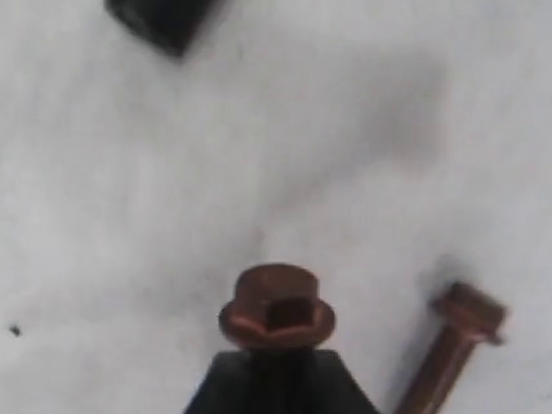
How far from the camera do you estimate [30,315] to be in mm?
158

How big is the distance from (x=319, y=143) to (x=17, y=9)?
3.06 inches

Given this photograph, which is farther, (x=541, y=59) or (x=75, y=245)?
(x=541, y=59)

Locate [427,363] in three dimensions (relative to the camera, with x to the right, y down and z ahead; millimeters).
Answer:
(44, 45, 185)

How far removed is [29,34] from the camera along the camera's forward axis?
0.14 m

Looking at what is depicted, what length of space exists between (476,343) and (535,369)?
0.04m

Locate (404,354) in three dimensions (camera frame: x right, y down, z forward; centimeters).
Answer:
(3.8, 4.4, 19.0)

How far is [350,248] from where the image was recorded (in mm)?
178

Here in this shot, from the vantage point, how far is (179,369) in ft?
0.56

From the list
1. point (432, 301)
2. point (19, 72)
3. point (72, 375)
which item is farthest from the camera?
point (432, 301)

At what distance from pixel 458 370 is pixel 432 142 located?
0.07m

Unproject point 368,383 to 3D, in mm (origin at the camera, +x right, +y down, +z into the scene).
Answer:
(27, 53, 189)

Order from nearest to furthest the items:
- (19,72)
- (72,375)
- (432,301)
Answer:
(19,72)
(72,375)
(432,301)

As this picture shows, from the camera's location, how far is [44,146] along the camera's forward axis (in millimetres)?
149

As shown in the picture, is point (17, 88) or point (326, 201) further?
point (326, 201)

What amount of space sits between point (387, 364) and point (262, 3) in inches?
4.27

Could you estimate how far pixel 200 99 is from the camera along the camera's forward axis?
0.16 m

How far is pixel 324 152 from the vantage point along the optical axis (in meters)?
0.17

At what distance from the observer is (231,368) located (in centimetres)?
10.5

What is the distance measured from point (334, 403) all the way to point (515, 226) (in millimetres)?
119

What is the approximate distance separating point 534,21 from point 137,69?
0.11m

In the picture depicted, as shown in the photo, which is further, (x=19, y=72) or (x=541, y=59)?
(x=541, y=59)

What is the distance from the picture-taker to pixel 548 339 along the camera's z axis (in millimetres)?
204
